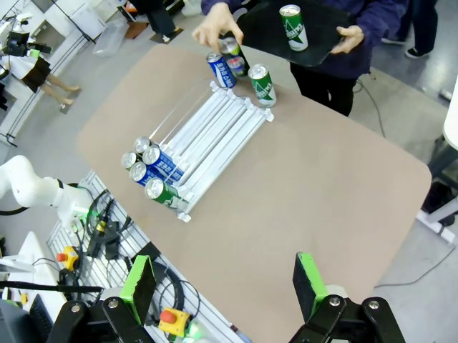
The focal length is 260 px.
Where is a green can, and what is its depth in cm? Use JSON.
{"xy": [258, 73], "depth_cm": 62.4}
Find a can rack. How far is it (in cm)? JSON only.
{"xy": [207, 136], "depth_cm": 75.8}
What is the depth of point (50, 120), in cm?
296.2
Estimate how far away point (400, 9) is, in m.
0.524
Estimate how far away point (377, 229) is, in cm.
52.9
